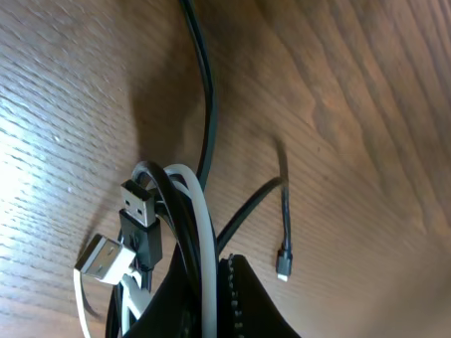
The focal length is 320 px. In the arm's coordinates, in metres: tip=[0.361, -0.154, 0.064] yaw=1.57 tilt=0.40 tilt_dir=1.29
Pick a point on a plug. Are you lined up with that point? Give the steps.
Plug: pixel (285, 254)
Where the gripper would land: (152, 154)
Error right in the picture ≈ 0.084 m
Error up in the picture ≈ -0.099 m
Picture right, in the arm's axes = (cos(yaw), sin(yaw)) = (cos(1.57), sin(1.57)) = (0.001, 1.000)
Picture up, in the arm's axes = (-sin(yaw), cos(yaw)) = (-1.000, 0.001)
Move = error right × picture right + error up × picture up = 0.084 × (0.001, 1.000) + (-0.099) × (-1.000, 0.001) = (0.099, 0.084) m
Target = tip + move = (0.361, -0.154) + (0.099, 0.084) = (0.460, -0.070) m
Length of the move = √(0.099² + 0.084²) = 0.130 m
Lined up (within 0.02 m)? 0.130 ≥ 0.02, so no
